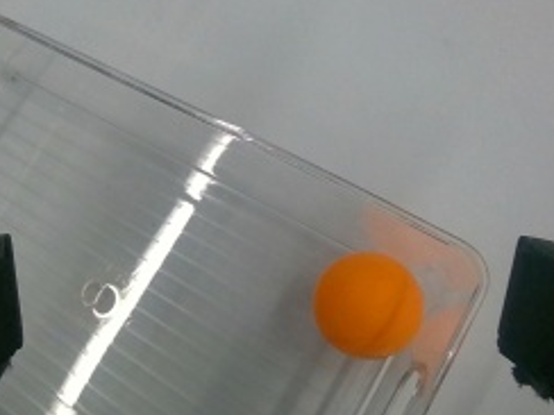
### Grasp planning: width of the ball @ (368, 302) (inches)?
1.6 inches

